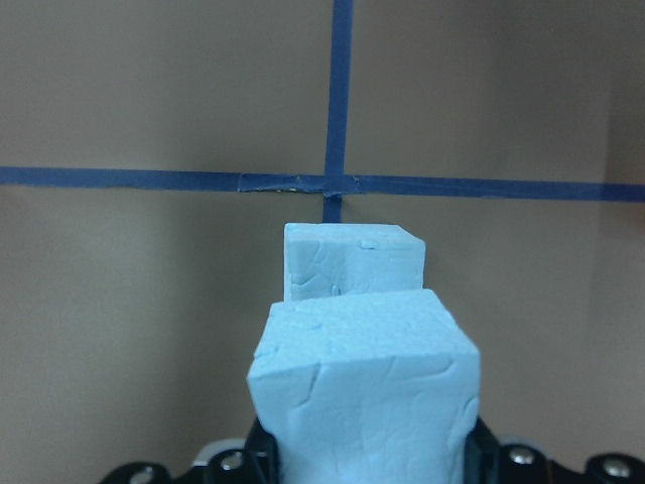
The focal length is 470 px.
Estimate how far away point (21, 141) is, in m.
0.236
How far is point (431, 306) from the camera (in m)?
0.146
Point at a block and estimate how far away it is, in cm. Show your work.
Pixel: (333, 259)
Edge pixels: (285, 262), (424, 263)
Size in pixels = sqrt((424 - 285)**2 + (263 - 262)**2) = 139 px
Actual size ~ 5.9 cm
Depth = focal length * actual size / size in pixels = 470 * 5.9 / 139 = 19.9 cm
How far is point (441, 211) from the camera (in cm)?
25.6
